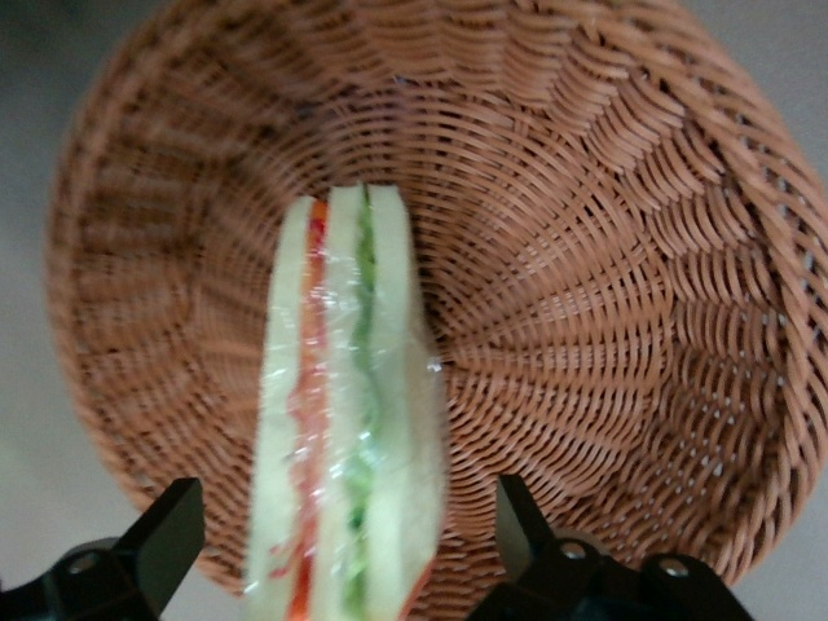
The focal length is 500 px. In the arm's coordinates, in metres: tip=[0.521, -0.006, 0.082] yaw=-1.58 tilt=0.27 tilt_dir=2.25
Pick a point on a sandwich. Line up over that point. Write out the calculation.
Sandwich: pixel (344, 466)
Going straight down, the gripper lands at: (380, 477)
Offset right in the picture ~ -0.008 m
Offset up in the picture ~ 0.011 m
Picture right, in the arm's axes = (cos(yaw), sin(yaw)) = (cos(-1.58), sin(-1.58)) = (-0.009, -1.000)
Picture up, in the arm's axes = (-sin(yaw), cos(yaw)) = (1.000, -0.009)
Move = offset right * picture right + offset up * picture up = -0.008 * (-0.009, -1.000) + 0.011 * (1.000, -0.009) = (0.011, 0.008) m
Goal = tip + move = (0.521, -0.006) + (0.011, 0.008) = (0.532, 0.002) m
Length of the move = sqrt(0.011**2 + 0.008**2) = 0.014 m
Lined up to begin with (within 0.02 m)? 0.014 < 0.02, so yes
